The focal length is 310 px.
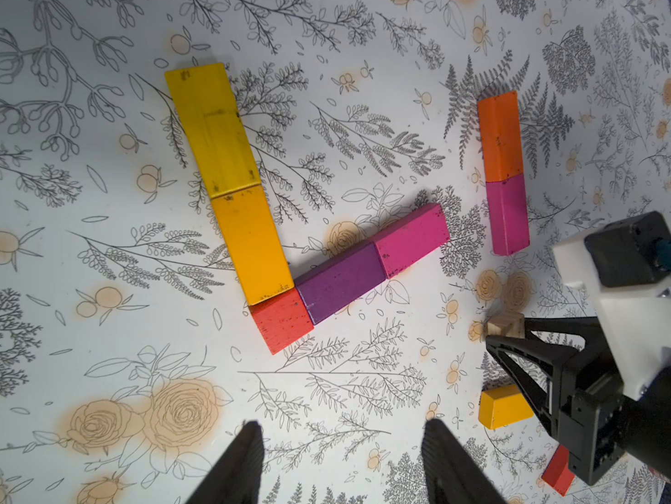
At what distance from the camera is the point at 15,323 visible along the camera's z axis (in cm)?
15.1

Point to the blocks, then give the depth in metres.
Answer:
(342, 286), 0.203 metres

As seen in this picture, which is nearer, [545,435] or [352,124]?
[352,124]

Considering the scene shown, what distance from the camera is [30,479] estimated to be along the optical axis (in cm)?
16.0

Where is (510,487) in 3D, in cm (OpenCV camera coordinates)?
(19.1, 24.0, 32.8)

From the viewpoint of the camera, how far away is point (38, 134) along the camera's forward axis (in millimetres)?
147

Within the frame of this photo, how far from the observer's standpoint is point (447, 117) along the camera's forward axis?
23.7cm

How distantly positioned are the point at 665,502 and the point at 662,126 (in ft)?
1.978

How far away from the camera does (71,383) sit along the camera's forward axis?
163 millimetres

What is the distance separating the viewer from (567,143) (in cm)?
29.5

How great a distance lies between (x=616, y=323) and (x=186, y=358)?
24.7 cm

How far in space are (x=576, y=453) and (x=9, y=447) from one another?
0.318 metres

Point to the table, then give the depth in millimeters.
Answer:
(52,280), 155 millimeters

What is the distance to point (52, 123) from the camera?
0.149 meters

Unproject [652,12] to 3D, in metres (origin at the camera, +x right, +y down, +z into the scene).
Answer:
(0.331, -0.234, 0.322)

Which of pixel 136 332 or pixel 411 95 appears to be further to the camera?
pixel 411 95

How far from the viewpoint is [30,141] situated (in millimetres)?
146

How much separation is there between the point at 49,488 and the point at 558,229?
16.79 inches
